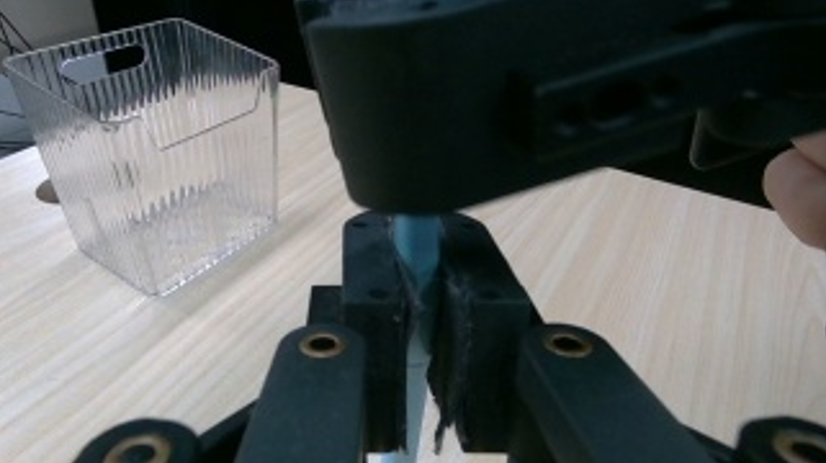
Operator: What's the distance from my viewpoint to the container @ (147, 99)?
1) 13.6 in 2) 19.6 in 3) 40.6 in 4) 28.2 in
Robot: 1
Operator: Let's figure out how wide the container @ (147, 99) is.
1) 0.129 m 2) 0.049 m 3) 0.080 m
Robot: 1
